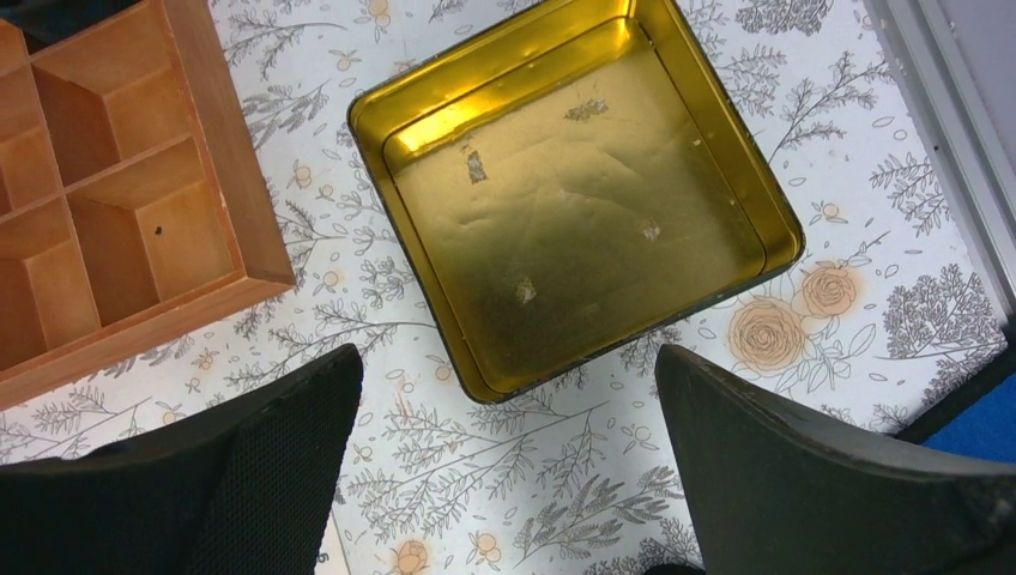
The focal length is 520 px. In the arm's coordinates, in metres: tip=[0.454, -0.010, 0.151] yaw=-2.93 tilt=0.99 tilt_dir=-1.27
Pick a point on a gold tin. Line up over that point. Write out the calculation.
Gold tin: pixel (584, 198)
Where the gripper would land: (545, 354)
Error right in the image ≈ 0.023 m
Error up in the image ≈ 0.087 m
Image right, in the arm's axes = (cos(yaw), sin(yaw)) = (cos(-2.93), sin(-2.93)) = (-0.978, -0.210)
Image up, in the arm's axes = (-sin(yaw), cos(yaw)) = (0.210, -0.978)
Move = error right × image right + error up × image up = 0.023 × (-0.978, -0.210) + 0.087 × (0.210, -0.978) = (-0.004, -0.090) m
New position = tip + move = (0.454, -0.010) + (-0.004, -0.090) = (0.450, -0.100) m
Length of the move = √((-0.004)² + (-0.090)²) = 0.090 m
Already lined up (within 0.02 m)? 0.090 ≥ 0.02, so no
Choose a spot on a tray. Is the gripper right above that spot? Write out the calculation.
Tray: pixel (143, 250)
Where the gripper would land: (545, 354)
Error right in the image ≈ -0.251 m
Error up in the image ≈ 0.064 m
Image right, in the arm's axes = (cos(yaw), sin(yaw)) = (cos(-2.93), sin(-2.93)) = (-0.978, -0.210)
Image up, in the arm's axes = (-sin(yaw), cos(yaw)) = (0.210, -0.978)
Move = error right × image right + error up × image up = -0.251 × (-0.978, -0.210) + 0.064 × (0.210, -0.978) = (0.259, -0.010) m
New position = tip + move = (0.454, -0.010) + (0.259, -0.010) = (0.713, -0.020) m
Length of the move = √(0.259² + (-0.010)²) = 0.259 m
Lined up (within 0.02 m)? 0.259 ≥ 0.02, so no
